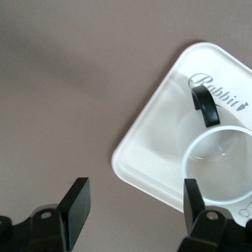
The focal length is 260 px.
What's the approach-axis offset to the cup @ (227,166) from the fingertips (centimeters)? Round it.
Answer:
18 cm
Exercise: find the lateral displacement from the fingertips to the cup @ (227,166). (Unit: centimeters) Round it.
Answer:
11 cm right
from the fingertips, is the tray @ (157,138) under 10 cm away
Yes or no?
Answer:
No
